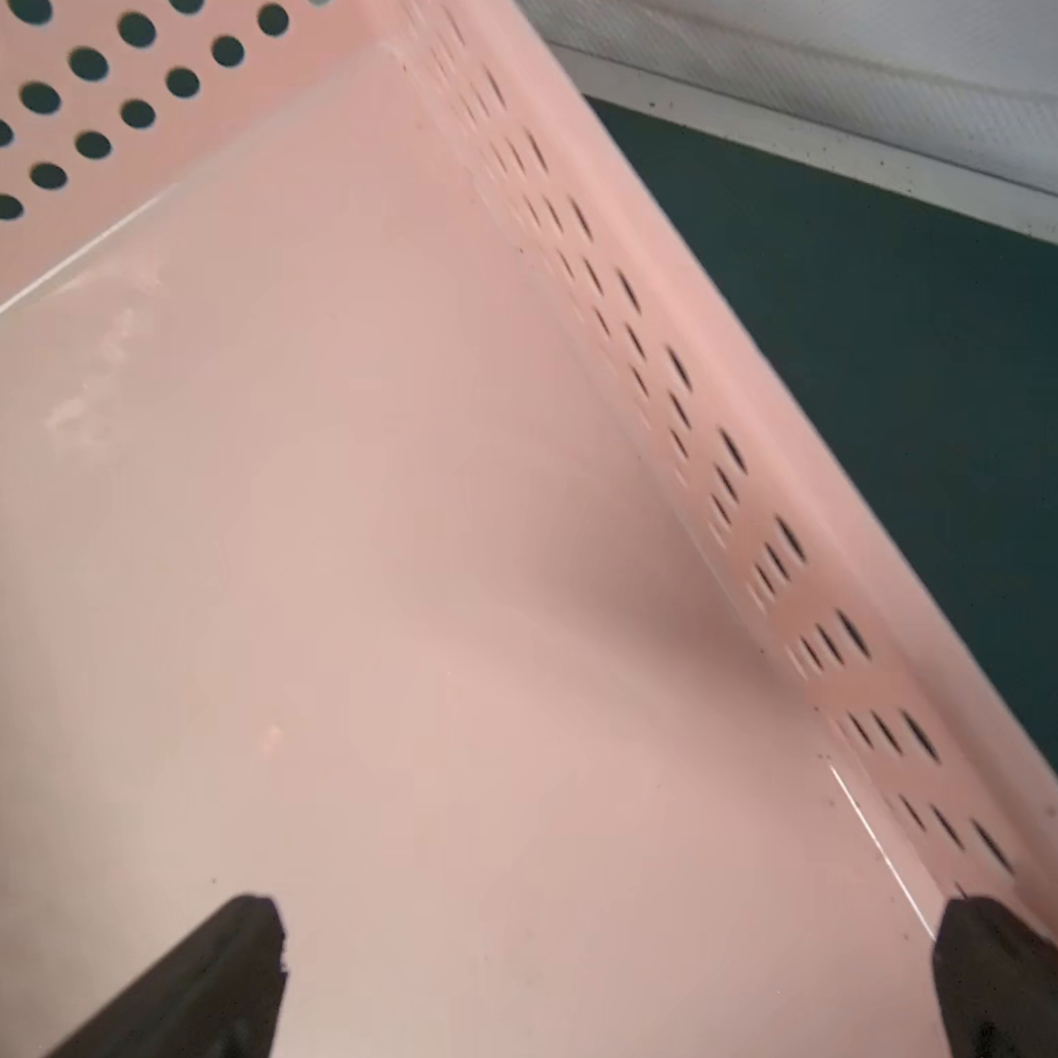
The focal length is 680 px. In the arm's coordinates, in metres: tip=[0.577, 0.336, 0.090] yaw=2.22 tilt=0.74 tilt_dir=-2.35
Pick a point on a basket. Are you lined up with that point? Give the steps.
Basket: pixel (227, 504)
Where the gripper would land if lowered vertically: (630, 871)
Offset right in the image ~ -0.110 m
Offset up in the image ~ 0.086 m
Image right, in the arm's axes = (cos(yaw), sin(yaw)) = (cos(2.22), sin(2.22)) = (-0.605, 0.797)
Image up, in the arm's axes = (-sin(yaw), cos(yaw)) = (-0.797, -0.605)
Move = offset right * image right + offset up * image up = -0.110 * (-0.605, 0.797) + 0.086 * (-0.797, -0.605) = (-0.002, -0.140) m
Goal = tip + move = (0.577, 0.336) + (-0.002, -0.140) = (0.575, 0.196) m
Distance to move = sqrt((-0.002)**2 + (-0.140)**2) = 0.140 m
Lined up (within 0.02 m)? 0.140 >= 0.02, so no
